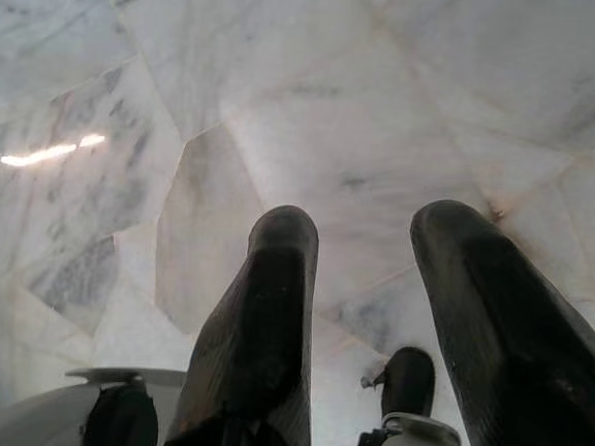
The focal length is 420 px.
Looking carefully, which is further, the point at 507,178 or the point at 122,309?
the point at 122,309

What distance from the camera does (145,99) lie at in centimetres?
79.8

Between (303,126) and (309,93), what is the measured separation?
5.8cm

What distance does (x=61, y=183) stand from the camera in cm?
83.9

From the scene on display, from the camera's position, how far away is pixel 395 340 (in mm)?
629

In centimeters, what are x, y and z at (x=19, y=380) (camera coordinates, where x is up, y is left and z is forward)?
(-31.2, 55.1, 83.9)

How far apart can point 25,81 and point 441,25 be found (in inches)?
33.33

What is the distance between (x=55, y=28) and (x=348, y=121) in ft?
2.219

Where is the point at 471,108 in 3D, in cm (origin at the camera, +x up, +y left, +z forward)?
(17.5, -26.7, 63.0)

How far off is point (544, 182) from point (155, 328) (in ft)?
2.226

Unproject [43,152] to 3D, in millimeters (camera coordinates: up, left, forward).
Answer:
(146, 522, 861)

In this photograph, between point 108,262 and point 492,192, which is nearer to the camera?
point 492,192

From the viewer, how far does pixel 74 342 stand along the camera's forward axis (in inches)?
31.53

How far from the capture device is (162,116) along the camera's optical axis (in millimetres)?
782

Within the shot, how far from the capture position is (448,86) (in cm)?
64.2

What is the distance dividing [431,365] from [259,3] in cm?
67.6

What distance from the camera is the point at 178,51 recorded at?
2.585 ft

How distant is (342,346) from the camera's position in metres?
0.650

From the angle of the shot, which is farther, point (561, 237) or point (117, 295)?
point (117, 295)

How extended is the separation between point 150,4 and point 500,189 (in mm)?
737

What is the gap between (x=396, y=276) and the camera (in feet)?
2.092
